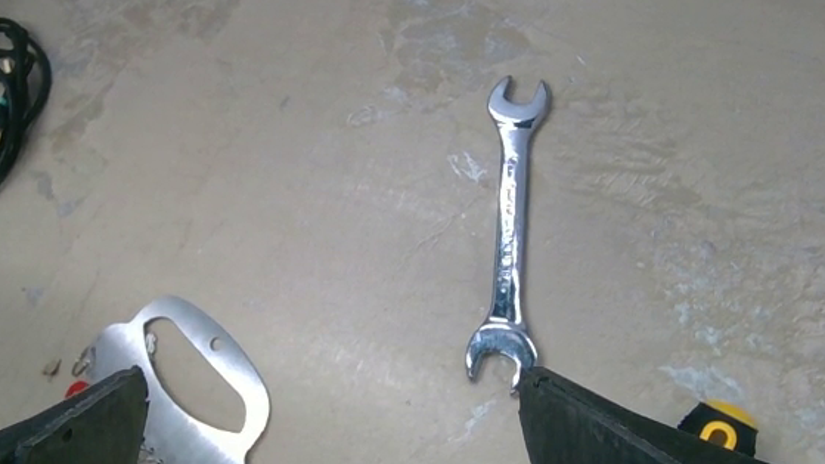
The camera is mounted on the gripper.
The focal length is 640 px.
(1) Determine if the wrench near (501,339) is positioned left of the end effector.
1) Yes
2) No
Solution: 2
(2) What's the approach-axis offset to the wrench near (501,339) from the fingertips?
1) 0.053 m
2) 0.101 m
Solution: 2
